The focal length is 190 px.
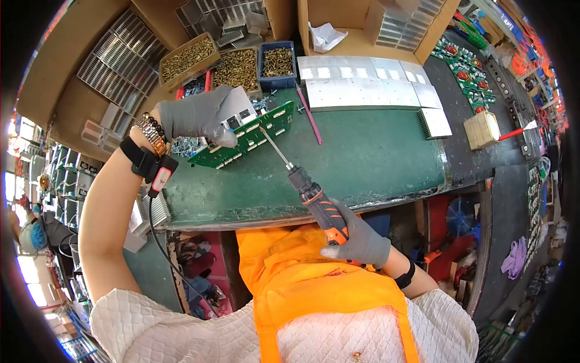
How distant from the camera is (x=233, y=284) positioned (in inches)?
29.91

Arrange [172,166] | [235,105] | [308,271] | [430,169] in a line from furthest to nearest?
[430,169] → [308,271] → [235,105] → [172,166]

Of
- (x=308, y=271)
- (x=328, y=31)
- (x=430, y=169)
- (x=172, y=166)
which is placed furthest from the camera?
(x=328, y=31)

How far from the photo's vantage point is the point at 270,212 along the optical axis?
0.396 meters

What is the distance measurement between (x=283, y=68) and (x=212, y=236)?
74.7 centimetres

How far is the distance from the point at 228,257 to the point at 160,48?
0.930m

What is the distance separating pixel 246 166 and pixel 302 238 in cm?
26.4

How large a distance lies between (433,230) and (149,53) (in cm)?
147.2

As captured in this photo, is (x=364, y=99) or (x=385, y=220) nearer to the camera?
(x=364, y=99)

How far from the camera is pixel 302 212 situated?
0.395m

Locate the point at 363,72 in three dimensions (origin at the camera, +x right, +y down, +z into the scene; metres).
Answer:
(0.197, -0.275, 0.415)

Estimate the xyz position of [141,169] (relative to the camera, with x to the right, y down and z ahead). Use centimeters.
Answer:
(-19.4, -0.7, 18.5)

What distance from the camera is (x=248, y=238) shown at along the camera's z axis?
49.8cm

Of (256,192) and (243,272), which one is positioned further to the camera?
(243,272)

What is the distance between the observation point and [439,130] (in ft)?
1.249

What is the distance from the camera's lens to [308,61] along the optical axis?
0.430 meters

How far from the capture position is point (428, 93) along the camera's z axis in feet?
1.319

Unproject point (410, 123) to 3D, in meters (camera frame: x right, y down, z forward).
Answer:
(0.330, -0.142, 0.418)

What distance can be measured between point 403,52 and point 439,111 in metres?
0.238

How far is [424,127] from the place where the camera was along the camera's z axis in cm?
40.6

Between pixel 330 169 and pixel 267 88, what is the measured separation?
0.846ft

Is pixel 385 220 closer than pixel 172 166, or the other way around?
pixel 172 166

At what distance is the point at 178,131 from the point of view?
218 mm
